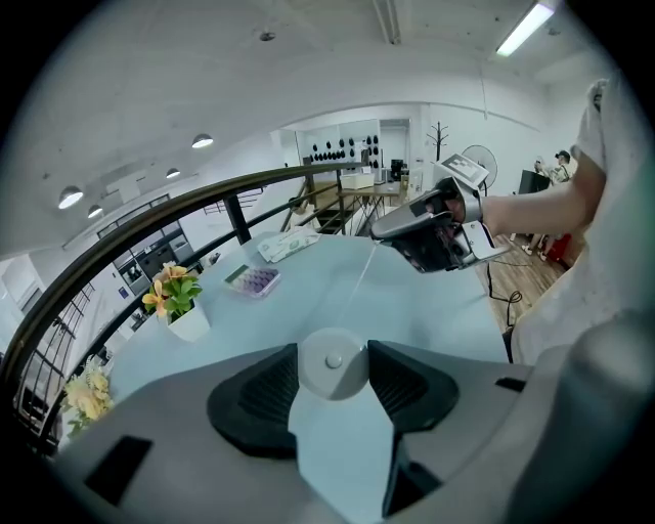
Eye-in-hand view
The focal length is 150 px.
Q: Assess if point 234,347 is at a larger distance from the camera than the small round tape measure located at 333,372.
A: Yep
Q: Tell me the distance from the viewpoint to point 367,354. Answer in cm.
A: 9.1 centimeters from the camera.
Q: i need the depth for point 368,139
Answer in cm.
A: 348.3 centimeters.
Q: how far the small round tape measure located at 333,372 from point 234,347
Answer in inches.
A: approx 9.1 inches
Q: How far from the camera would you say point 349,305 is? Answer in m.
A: It's about 0.285 meters away.
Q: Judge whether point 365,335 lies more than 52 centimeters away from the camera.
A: Nope
